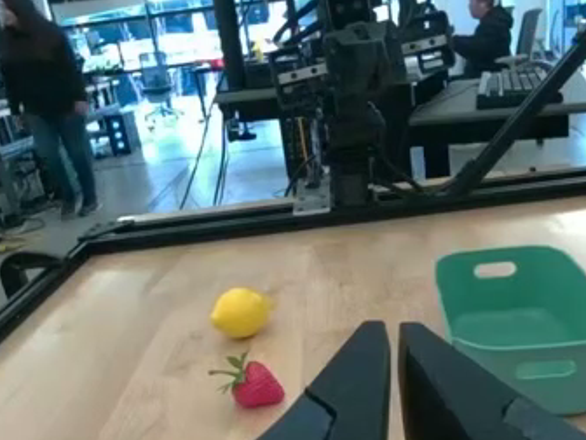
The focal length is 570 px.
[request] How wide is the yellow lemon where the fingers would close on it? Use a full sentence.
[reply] The true width of the yellow lemon is 4.5 cm.
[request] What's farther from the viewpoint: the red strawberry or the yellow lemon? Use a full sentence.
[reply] Of the red strawberry and the yellow lemon, the one farther from the camera is the yellow lemon.
